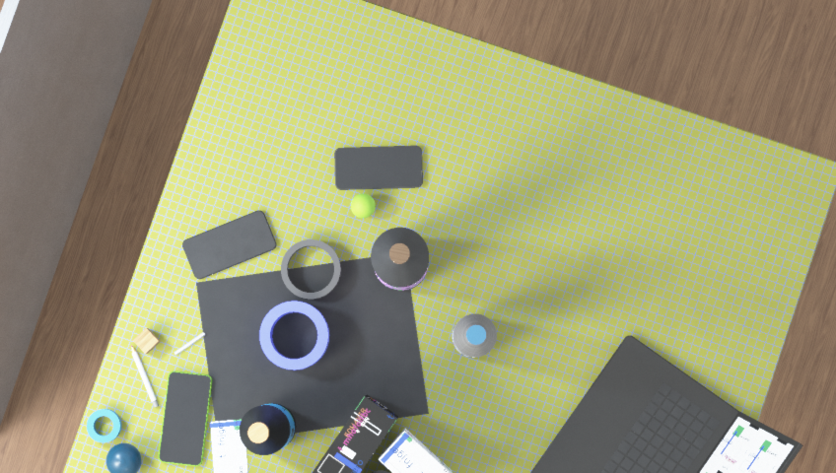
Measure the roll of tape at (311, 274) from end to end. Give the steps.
Physical span ≈ 9.5 cm
Opposite edges: (311, 239), (311, 299)
Span in the image = 299 - 239 = 60 px
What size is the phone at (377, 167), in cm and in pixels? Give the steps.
Physical span ≈ 14.1 cm
Opposite edges: (335, 169), (422, 166)
Span in the image = sqrt((422 - 335)^2 + (169 - 166)^2) = 87 px
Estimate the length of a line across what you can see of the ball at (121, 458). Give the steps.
Physical span ≈ 5.3 cm
Opposite edges: (106, 458), (140, 458)
Span in the image = 140 - 106 = 34 px
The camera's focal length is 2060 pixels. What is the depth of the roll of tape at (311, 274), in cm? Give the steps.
Distance from the camera = focal length * physical span / span in the image = 2060 * 9.5 / 60 = 326.2 cm
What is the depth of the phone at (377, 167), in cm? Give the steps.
Distance from the camera = focal length * physical span / span in the image = 2060 * 14.1 / 87 = 333.9 cm
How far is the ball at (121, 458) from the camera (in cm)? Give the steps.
Distance from the camera = focal length * physical span / span in the image = 2060 * 5.3 / 34 = 321.1 cm
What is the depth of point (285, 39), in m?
3.37
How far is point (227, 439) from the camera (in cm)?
332.7
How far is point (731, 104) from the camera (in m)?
4.15
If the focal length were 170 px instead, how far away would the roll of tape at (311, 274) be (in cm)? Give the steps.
Distance from the camera = focal length * physical span / span in the image = 170 * 9.5 / 60 = 26.9 cm
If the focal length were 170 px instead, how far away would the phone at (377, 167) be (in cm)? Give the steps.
Distance from the camera = focal length * physical span / span in the image = 170 * 14.1 / 87 = 27.6 cm
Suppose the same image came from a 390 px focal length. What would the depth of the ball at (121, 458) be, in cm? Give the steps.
Distance from the camera = focal length * physical span / span in the image = 390 * 5.3 / 34 = 60.8 cm
